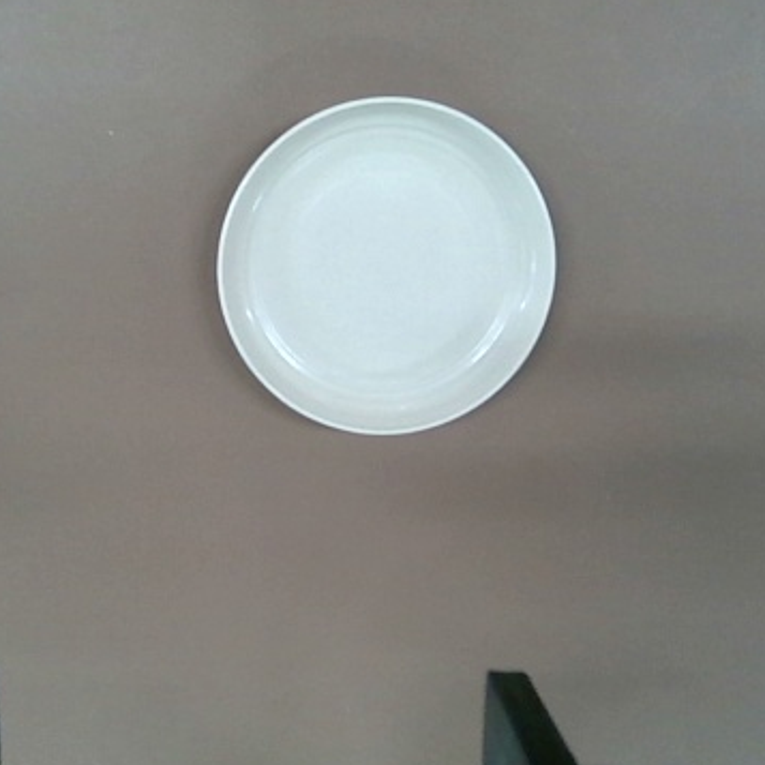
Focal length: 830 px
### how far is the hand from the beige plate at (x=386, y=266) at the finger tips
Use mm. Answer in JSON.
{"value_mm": 373}

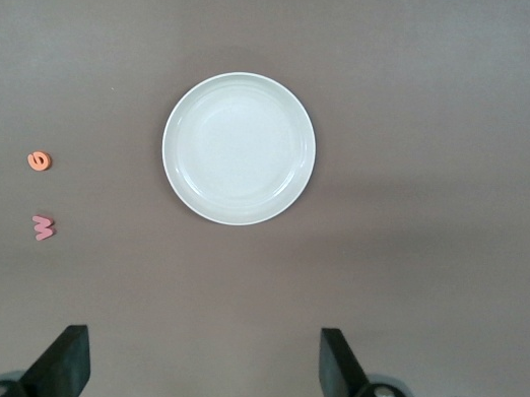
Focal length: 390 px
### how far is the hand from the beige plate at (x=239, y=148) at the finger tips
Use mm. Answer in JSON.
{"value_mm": 384}

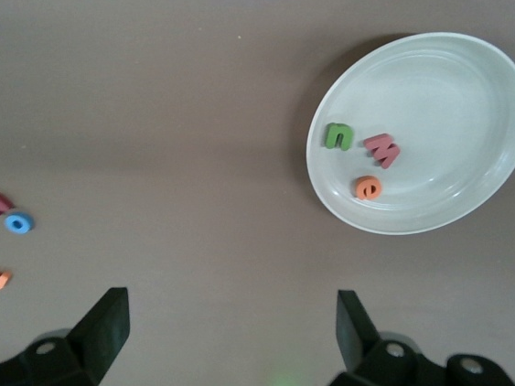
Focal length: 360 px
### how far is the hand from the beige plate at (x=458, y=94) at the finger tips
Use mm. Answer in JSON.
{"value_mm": 274}

